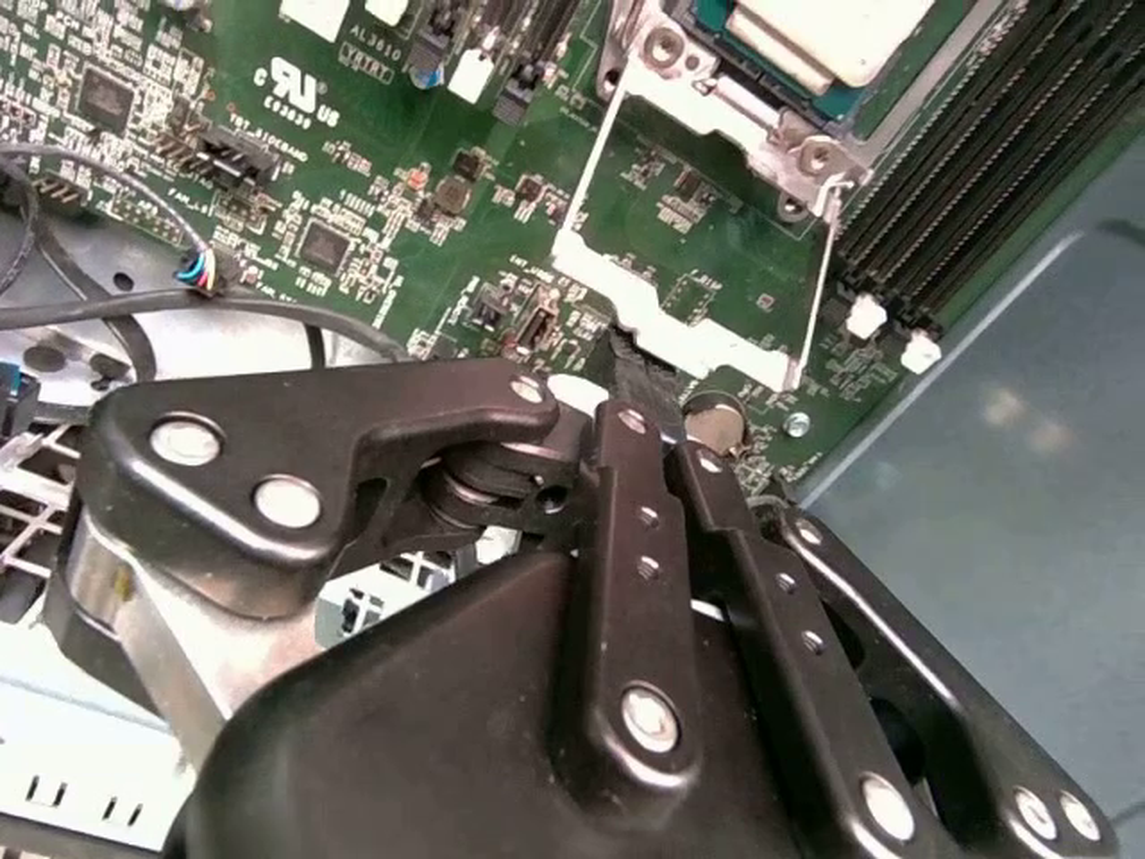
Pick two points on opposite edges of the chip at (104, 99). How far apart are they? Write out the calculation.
Actual span ≈ 1.1 cm
Edge pixels: (94, 121), (115, 80)
Apparent span = √((115 - 94)² + (121 - 80)²) = 46 px
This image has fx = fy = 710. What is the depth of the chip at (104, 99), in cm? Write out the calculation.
Distance = focal length × actual span / apparent span = 710 × 1.1 / 46 = 17.0 cm
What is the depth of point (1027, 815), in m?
0.08
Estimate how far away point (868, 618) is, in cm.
10.5
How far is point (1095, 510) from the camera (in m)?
0.17
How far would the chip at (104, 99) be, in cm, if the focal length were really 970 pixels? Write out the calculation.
Distance = focal length × actual span / apparent span = 970 × 1.1 / 46 = 23.2 cm
